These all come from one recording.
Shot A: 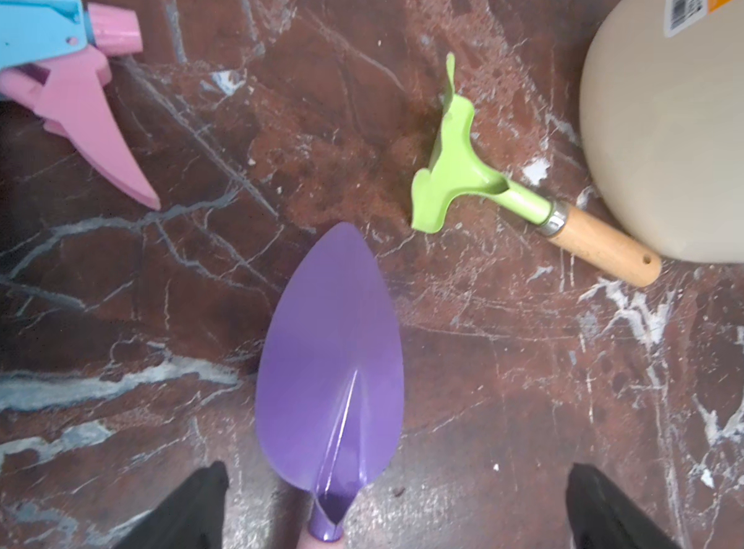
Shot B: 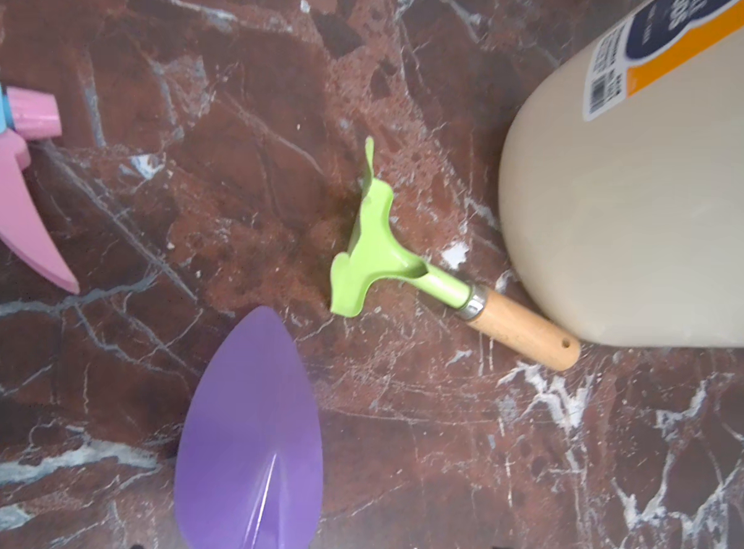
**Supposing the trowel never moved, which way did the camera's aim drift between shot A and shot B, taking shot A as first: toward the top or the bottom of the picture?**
The top

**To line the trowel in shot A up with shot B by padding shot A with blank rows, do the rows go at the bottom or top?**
Top

